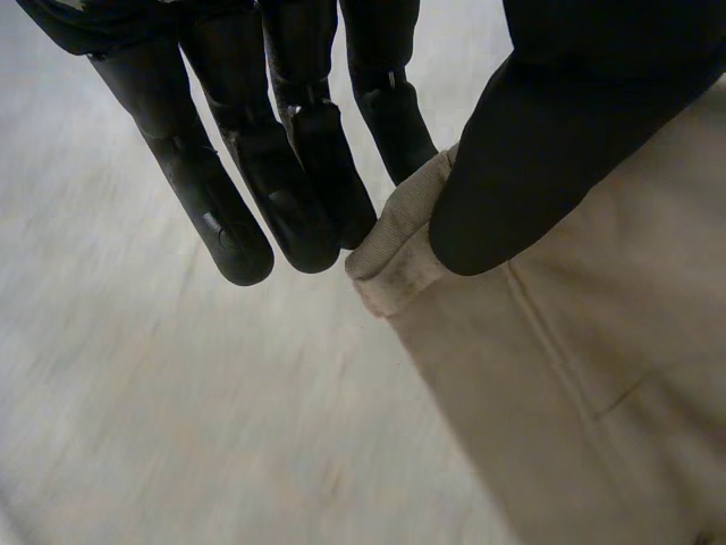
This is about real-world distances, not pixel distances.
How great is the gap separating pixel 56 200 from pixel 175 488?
528 mm

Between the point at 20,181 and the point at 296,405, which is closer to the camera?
the point at 296,405

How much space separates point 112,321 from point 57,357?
0.093m

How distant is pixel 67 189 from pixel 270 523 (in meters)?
0.643

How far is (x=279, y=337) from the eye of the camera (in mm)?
627

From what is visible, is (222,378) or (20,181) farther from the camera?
(20,181)

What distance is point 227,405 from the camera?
0.601 meters

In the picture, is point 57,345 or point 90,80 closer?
point 57,345

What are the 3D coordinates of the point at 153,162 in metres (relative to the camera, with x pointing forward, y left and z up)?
(0.765, 0.364, 0.196)

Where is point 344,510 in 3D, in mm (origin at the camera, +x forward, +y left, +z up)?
(541, 24, -286)

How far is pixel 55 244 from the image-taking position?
72.5cm

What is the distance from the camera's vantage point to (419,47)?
78.3 centimetres

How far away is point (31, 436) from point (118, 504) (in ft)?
0.555

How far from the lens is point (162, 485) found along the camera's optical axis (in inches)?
22.61

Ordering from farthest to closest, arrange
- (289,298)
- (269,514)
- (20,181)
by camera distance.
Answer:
1. (20,181)
2. (289,298)
3. (269,514)

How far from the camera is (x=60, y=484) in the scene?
0.589 m

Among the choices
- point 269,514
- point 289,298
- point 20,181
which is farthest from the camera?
point 20,181

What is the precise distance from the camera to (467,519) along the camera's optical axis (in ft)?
1.714

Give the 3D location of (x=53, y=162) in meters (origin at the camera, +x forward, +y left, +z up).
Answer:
(0.787, 0.553, 0.202)

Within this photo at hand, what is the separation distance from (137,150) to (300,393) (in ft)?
1.710

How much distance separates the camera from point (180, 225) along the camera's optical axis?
0.712 m

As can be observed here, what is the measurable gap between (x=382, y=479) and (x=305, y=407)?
0.134m

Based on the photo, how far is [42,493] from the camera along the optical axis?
1.925ft
